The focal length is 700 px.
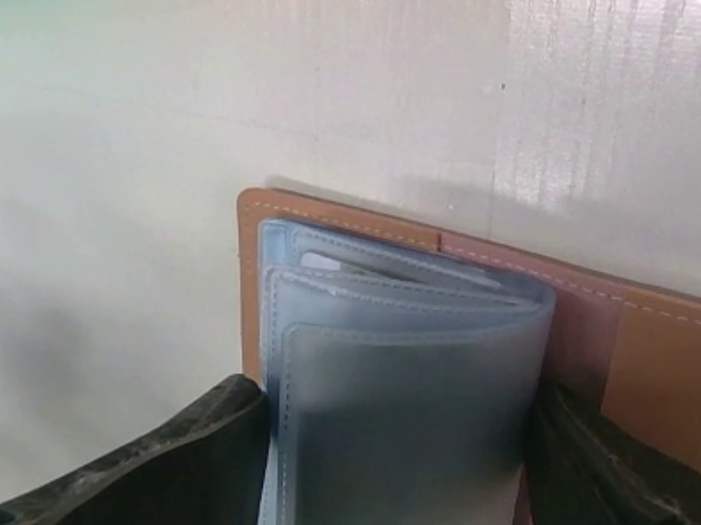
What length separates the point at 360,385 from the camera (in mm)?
123

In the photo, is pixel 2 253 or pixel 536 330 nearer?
pixel 536 330

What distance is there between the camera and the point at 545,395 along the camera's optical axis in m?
0.13

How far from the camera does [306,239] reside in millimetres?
166

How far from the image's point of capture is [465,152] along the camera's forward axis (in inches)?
5.82

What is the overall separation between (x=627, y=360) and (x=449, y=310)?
0.125 ft

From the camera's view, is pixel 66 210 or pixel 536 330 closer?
pixel 536 330

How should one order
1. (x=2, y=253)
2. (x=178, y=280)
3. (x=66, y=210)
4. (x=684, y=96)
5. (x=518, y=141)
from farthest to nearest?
1. (x=2, y=253)
2. (x=66, y=210)
3. (x=178, y=280)
4. (x=518, y=141)
5. (x=684, y=96)

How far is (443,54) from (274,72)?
0.152ft

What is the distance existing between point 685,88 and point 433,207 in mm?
57

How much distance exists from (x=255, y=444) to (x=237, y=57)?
9.9 cm

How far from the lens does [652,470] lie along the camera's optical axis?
89mm

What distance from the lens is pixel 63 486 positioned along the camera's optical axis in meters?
0.09

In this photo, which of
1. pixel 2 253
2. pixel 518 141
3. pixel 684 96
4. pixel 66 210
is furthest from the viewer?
pixel 2 253

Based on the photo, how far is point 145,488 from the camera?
0.09m

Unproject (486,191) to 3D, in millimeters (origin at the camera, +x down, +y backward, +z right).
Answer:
(-15, -147, 29)

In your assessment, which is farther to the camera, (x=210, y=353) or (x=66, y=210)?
(x=66, y=210)

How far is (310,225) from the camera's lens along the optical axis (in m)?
0.17

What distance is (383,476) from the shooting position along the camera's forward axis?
126 millimetres

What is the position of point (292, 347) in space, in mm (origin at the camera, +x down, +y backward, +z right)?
(16, -127, -10)

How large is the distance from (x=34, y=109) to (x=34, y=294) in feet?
0.23

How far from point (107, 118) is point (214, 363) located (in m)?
0.08

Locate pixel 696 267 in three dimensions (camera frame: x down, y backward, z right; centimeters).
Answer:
(0.1, -12.4, 6.4)
